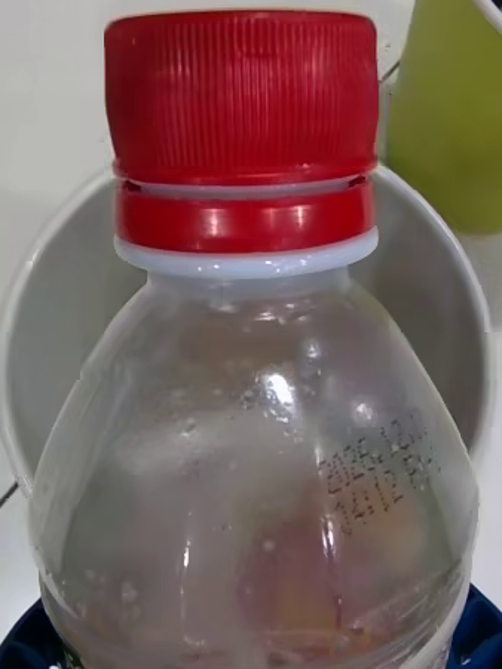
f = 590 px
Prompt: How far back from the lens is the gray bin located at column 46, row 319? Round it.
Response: 27 centimetres

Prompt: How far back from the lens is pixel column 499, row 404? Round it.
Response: 46 centimetres

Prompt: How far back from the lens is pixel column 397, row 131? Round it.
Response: 45 centimetres

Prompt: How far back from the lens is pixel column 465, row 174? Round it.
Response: 40 centimetres

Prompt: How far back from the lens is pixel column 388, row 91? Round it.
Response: 51 centimetres

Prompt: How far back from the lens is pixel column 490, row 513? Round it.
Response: 45 centimetres

